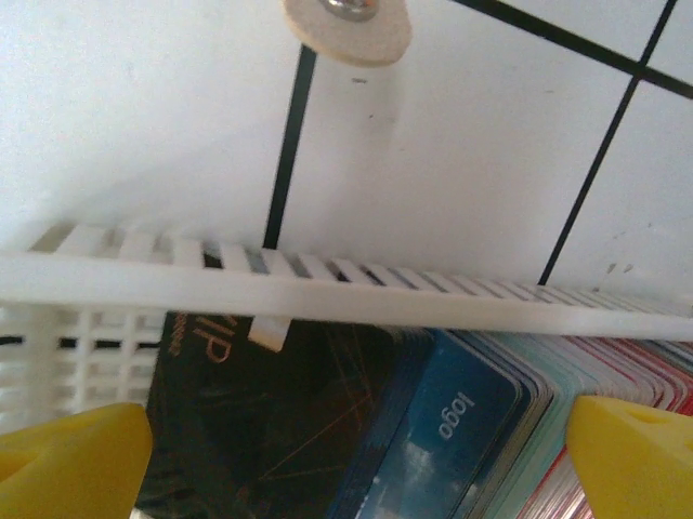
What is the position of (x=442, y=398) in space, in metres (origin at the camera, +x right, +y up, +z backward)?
(0.020, -0.028, -0.089)

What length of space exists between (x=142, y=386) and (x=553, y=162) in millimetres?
135

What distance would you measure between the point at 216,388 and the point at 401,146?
77mm

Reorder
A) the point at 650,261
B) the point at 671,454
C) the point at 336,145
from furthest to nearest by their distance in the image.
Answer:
the point at 650,261, the point at 336,145, the point at 671,454

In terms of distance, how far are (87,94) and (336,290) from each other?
63 millimetres

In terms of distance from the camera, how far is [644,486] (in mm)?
69

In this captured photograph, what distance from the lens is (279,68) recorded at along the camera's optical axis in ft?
0.307

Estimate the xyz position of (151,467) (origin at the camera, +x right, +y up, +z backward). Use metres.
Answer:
(-0.053, -0.055, -0.114)

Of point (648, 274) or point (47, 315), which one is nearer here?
point (47, 315)

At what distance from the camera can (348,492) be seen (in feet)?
0.340

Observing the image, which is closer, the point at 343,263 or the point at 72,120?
the point at 72,120

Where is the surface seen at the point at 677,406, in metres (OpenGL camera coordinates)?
(0.082, -0.035, -0.105)

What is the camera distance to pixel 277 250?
0.367 feet

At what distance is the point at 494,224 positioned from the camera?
0.436 ft

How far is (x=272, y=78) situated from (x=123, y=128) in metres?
0.033

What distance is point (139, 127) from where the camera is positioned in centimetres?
8.9

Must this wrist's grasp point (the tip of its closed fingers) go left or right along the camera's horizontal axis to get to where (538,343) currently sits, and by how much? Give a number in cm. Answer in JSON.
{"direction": "right", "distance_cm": 4.3}

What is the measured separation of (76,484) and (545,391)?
3.37 inches

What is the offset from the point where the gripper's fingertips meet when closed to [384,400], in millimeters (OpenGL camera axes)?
(6, 4, -1)

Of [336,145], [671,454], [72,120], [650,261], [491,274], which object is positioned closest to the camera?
[671,454]

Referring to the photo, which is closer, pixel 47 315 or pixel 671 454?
pixel 671 454

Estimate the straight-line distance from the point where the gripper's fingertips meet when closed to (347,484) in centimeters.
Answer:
2.1

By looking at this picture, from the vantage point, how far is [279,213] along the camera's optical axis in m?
0.108

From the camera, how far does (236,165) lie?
99mm

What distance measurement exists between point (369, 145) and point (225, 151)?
3.5 cm

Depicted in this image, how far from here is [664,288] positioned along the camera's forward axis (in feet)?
0.589

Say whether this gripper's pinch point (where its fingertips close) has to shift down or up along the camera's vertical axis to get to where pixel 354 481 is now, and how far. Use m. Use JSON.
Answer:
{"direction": "down", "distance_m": 0.018}
